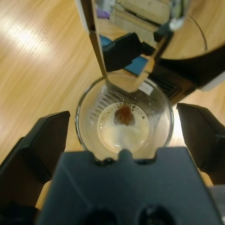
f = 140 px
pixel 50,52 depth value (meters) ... 0.239
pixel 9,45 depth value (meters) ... 0.246
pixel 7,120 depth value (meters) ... 0.215
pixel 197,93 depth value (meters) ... 0.214
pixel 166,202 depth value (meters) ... 0.040
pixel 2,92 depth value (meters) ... 0.226
